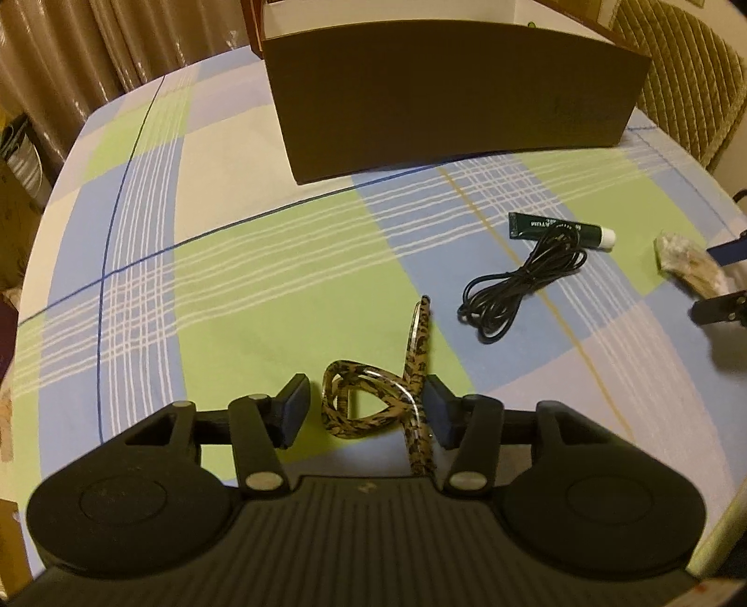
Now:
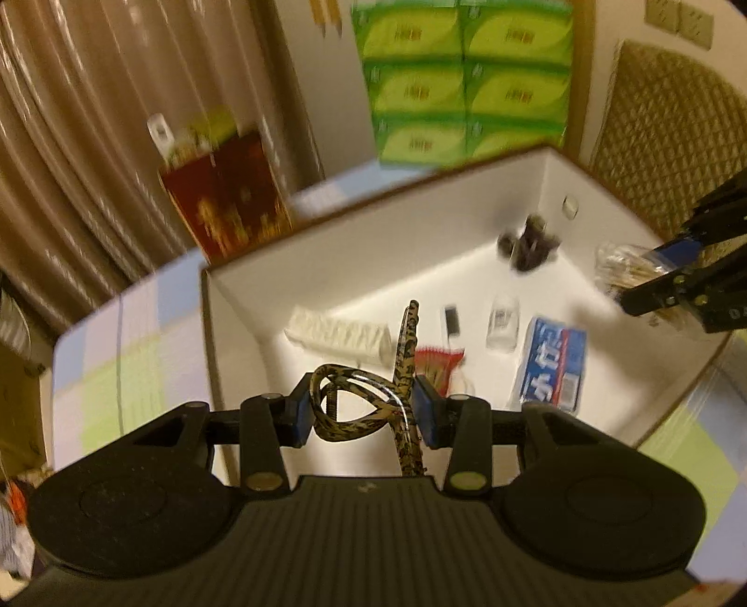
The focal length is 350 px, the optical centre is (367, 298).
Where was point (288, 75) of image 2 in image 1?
out of view
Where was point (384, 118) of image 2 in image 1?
out of view
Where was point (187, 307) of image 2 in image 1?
[225, 68]
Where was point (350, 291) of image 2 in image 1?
hidden
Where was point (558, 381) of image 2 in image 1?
hidden
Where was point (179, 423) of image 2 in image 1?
on the gripper
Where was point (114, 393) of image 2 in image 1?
[142, 116]
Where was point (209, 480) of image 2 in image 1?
on the gripper
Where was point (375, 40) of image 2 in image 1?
out of view
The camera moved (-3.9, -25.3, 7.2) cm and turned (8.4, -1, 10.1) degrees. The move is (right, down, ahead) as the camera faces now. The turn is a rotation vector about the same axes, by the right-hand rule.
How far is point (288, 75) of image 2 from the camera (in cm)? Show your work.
Same point in image 1: out of view, so can't triangulate
Estimated depth: about 103.2 cm
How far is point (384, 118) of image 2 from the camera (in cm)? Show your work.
Same point in image 1: out of view, so can't triangulate
Estimated depth: about 43.2 cm
